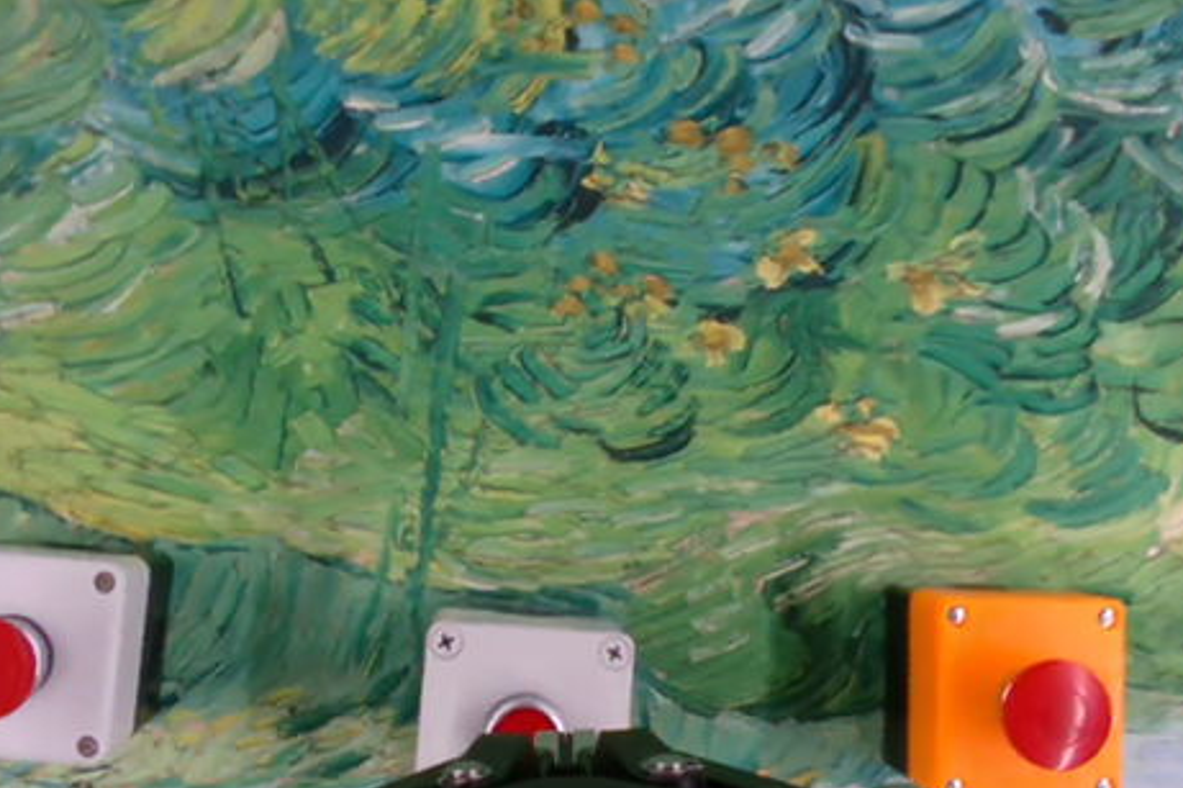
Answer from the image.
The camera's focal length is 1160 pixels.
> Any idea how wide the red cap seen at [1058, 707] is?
3.7 cm or so.
